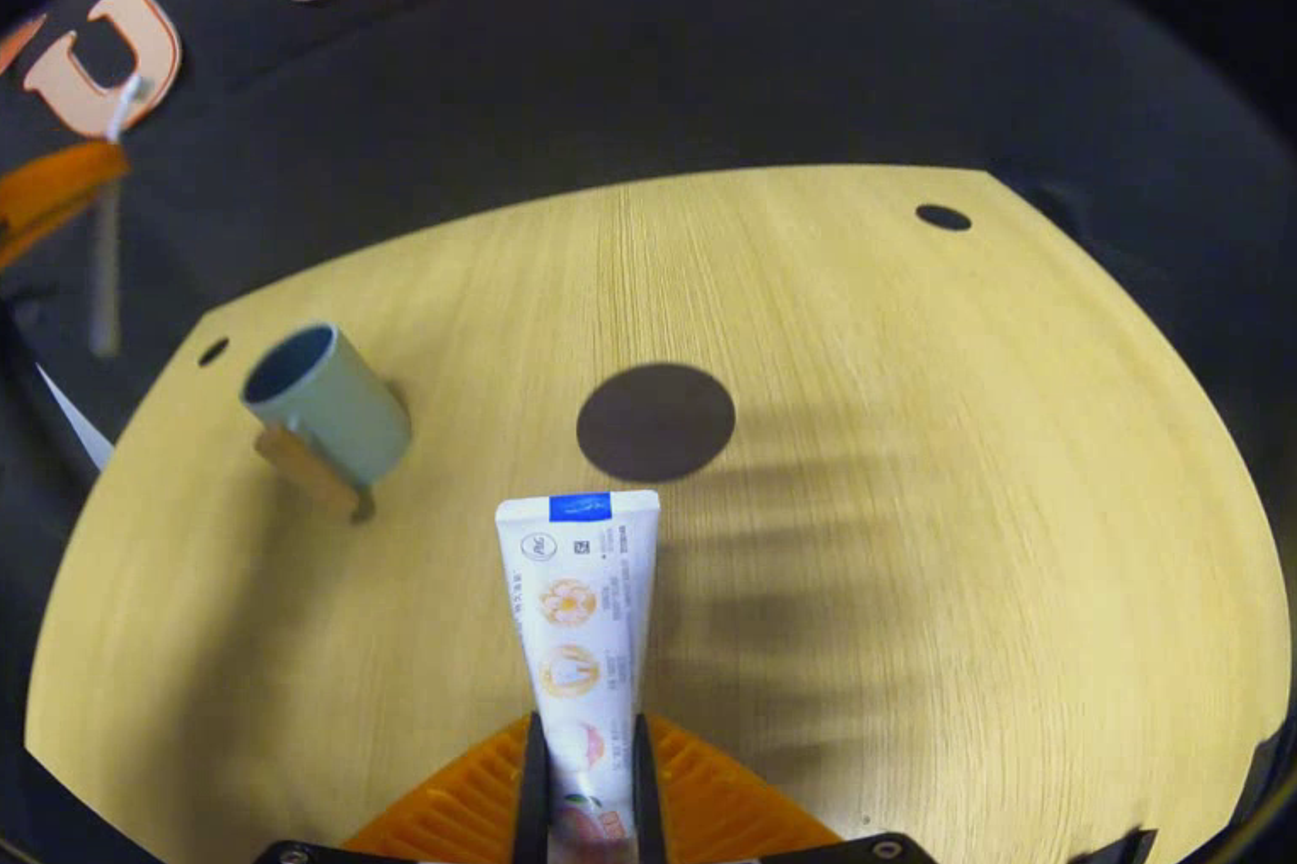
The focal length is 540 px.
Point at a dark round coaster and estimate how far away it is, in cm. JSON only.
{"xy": [656, 422], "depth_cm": 30.1}
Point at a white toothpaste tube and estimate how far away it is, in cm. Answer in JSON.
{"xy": [582, 606], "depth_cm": 11.4}
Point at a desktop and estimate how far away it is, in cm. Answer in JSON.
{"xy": [932, 541], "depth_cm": 21.8}
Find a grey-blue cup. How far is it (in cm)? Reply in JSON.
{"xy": [328, 400], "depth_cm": 27.2}
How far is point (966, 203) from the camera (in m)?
0.367
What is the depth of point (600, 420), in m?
0.311
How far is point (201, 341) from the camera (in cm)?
58.9
